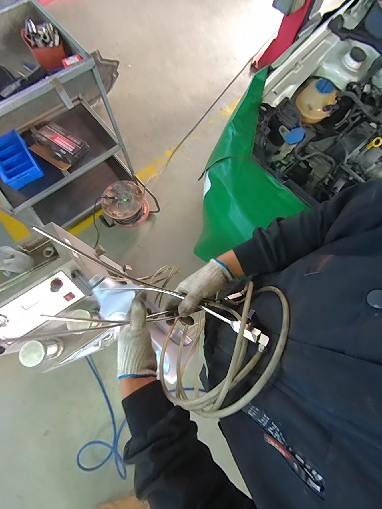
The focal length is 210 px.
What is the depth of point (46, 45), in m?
0.94
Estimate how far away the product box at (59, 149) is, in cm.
135.4
